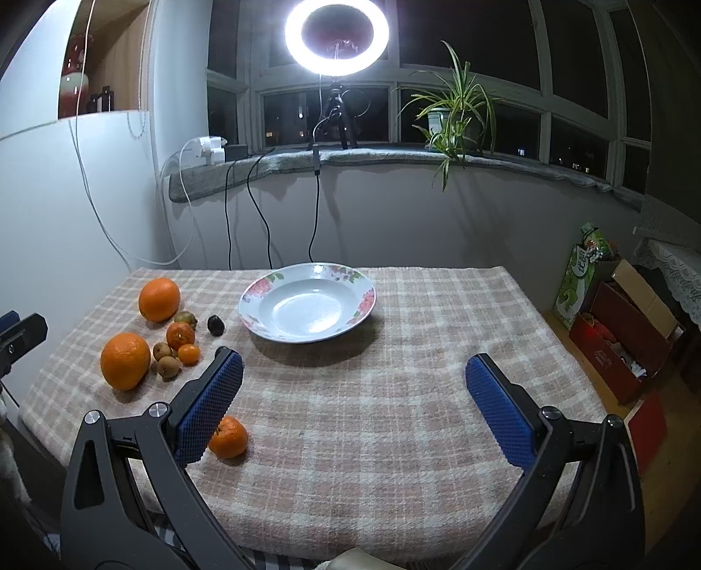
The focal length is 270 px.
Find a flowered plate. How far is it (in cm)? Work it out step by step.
Pixel: (307, 301)
Edge pixels: (240, 315), (375, 290)
Size in pixels = √((375 − 240)² + (315 − 290)²) = 137 px
Real size ≈ 17.7 cm
Distance = focal length × real size ÷ size in pixels = 270 × 17.7 ÷ 137 = 34.9 cm
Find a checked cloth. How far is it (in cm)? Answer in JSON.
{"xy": [373, 450], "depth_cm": 19.1}
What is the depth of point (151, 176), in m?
0.542
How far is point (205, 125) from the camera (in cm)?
75.4
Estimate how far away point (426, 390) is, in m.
0.243
